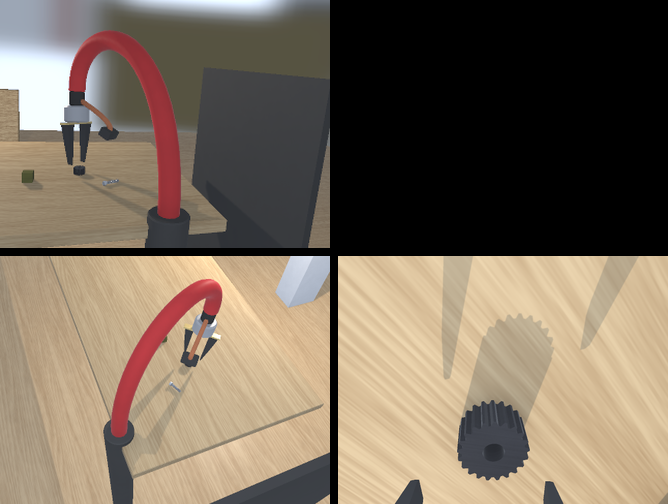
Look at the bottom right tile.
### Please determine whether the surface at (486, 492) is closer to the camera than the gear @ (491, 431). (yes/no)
no

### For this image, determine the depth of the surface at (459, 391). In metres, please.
0.130 metres

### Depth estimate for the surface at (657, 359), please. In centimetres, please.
13.2 centimetres

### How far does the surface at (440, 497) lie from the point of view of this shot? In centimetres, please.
15.6 centimetres

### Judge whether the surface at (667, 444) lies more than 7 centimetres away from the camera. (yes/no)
yes

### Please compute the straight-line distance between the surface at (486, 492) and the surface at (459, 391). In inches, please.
2.5 inches

